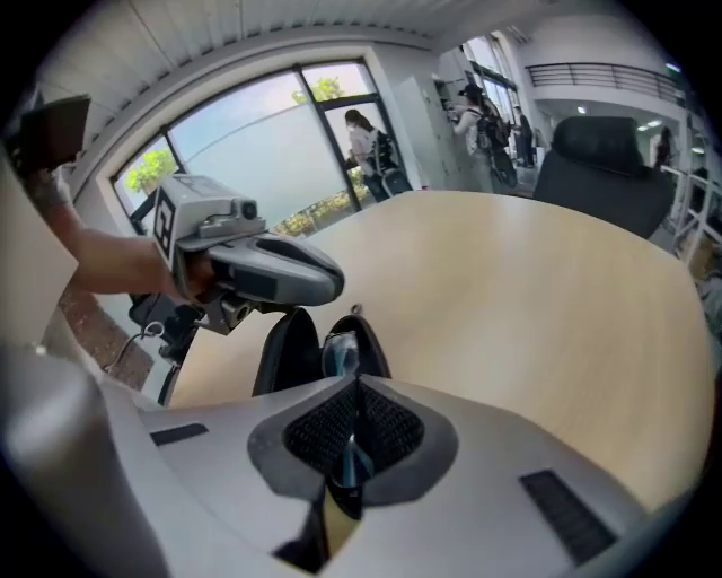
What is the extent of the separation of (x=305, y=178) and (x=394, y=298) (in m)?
2.23

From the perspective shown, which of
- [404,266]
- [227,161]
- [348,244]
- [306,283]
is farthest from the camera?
[227,161]

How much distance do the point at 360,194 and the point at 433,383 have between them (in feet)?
8.15

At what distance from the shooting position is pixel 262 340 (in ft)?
0.95

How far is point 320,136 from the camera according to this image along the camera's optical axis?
5.325 ft

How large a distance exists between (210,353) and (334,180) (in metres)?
2.29

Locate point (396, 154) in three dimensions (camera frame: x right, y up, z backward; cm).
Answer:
(37.4, 140.8, -144.5)

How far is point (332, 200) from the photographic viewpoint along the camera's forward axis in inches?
82.69

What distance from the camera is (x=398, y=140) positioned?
187.6cm

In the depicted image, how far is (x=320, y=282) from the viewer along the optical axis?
11.3 cm

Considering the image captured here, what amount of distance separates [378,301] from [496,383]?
183 mm

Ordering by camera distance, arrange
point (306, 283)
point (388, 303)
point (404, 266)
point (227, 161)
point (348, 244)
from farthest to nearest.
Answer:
point (227, 161) → point (348, 244) → point (404, 266) → point (388, 303) → point (306, 283)

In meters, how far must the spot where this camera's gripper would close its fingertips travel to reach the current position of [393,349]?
0.10

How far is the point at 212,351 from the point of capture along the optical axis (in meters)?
0.32

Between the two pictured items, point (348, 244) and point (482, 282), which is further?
point (348, 244)

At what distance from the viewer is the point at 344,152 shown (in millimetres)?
1819

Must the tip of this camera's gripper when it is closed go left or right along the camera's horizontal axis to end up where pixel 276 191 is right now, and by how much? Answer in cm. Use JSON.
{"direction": "left", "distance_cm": 98.9}

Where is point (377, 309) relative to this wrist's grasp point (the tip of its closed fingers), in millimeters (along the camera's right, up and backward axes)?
(33, 27, -142)

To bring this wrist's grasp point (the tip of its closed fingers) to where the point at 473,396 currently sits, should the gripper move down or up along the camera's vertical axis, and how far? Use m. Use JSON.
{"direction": "down", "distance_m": 0.039}

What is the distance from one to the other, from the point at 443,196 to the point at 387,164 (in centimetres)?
136.1

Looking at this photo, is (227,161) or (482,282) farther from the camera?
(227,161)

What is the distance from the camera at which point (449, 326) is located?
0.18 m

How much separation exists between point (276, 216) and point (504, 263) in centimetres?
230.1

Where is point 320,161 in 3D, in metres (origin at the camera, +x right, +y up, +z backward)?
(-0.480, 1.612, -1.789)

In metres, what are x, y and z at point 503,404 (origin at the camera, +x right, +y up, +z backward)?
(0.122, -0.095, -0.103)

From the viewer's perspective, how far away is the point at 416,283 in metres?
0.26

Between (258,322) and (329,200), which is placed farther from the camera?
(329,200)
